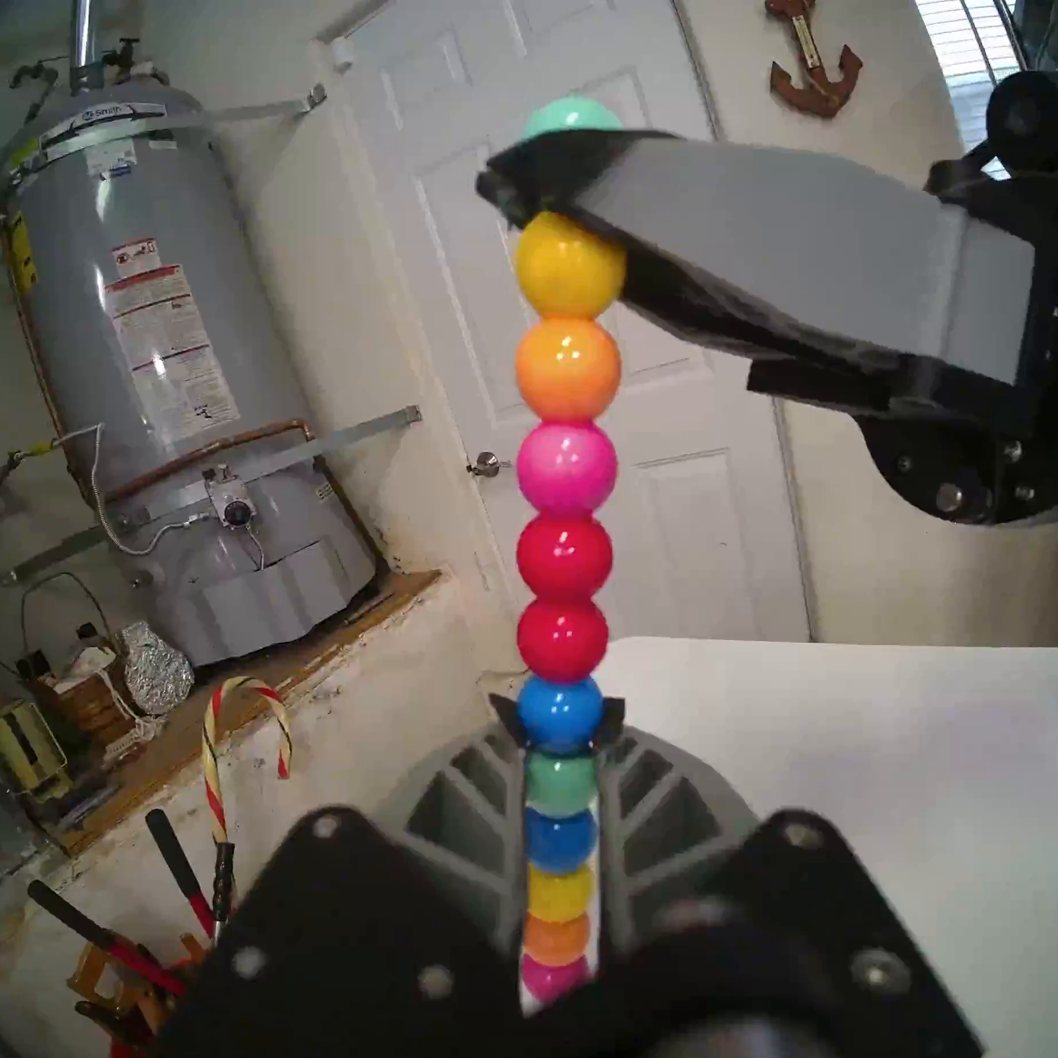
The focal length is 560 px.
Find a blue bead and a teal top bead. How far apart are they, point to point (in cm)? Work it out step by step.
Blue bead: at (556, 713), depth ≈ 11.7 cm
Teal top bead: at (561, 780), depth ≈ 11.9 cm
Offset across the image ≈ 1.5 cm
Depth offset = 11.9 - 11.7 = 0.2 cm
Straight-line distance = √(offset across the image² + depth offset²) = √(1.5² + 0.2²) = 1.5 cm
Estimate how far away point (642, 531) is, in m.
1.39
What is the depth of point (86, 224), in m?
0.99
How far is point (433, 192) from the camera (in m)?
1.24
